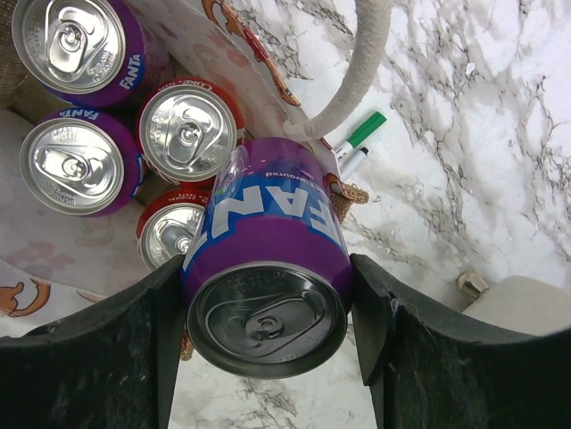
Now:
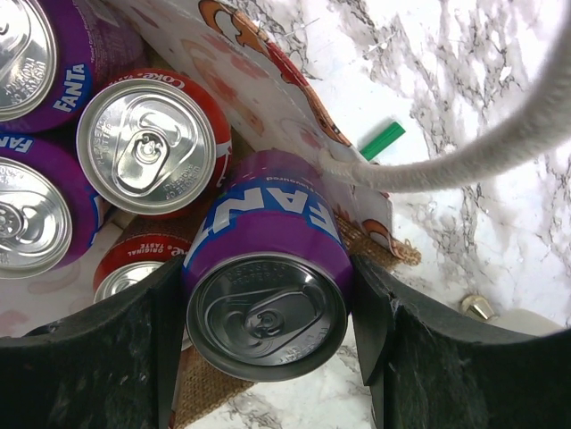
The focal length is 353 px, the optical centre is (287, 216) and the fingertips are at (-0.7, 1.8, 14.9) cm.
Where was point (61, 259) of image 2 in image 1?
[109, 204]
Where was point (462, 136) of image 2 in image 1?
[439, 123]
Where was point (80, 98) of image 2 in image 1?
[136, 79]
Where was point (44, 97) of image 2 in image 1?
[113, 77]
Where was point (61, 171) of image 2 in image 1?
[119, 137]
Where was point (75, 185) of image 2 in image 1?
[128, 148]
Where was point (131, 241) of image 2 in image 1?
[170, 193]
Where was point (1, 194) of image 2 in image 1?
[75, 147]
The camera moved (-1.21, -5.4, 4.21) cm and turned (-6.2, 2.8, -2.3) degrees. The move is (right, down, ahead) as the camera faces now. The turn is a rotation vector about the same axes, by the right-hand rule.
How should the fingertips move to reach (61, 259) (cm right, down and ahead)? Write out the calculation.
Match in image 1: (109, 204)
Lens distortion: small
Corrected for the turn = (109, 204) rotated by (6.2, -2.8, 2.3) degrees = (86, 157)
Disparity in y = 157 - 259 = -102 px
Pixels from centre = 157 - 216 = -59 px
Depth = (focal length · move down - pixels from centre · move ahead) / disparity = (353 · (-5.4) - (-59) · 4.21) / (-102) = (-1906.2 - (-248.39)) / (-102) = -1657.81 / (-102) = 16.3 cm
Right of the camera ≈ -10.6 cm
Down from the camera ≈ 2.0 cm
Offset = (right, down, depth) - fingertips = (-10.6, 2.0, 16.3) - (-0.7, 1.8, 14.9) = (-9.9, 0.2, 1.4) cm
If I closed now, would that point be between the fingertips? no
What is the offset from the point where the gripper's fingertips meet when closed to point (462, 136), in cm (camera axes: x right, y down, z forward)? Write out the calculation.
Match in image 1: (439, 123)
Lens distortion: small
Corrected for the turn = (439, 123) rotated by (6.2, -2.8, 2.3) degrees = (428, 89)
Disparity in y = 89 - 136 = -47 px
Pixels from centre = 89 - 216 = -127 px
Depth = (focal length · move down - pixels from centre · move ahead) / disparity = (353 · (-5.4) - (-127) · 4.21) / (-47) = (-1906.2 - (-534.67)) / (-47) = -1371.53 / (-47) = 29.2 cm
Right of the camera ≈ 14.7 cm
Down from the camera ≈ -6.7 cm
Offset = (right, down, depth) - fingertips = (14.7, -6.7, 29.2) - (-0.7, 1.8, 14.9) = (15.4, -8.5, 14.3) cm
If I closed now, would that point be between the fingertips? no
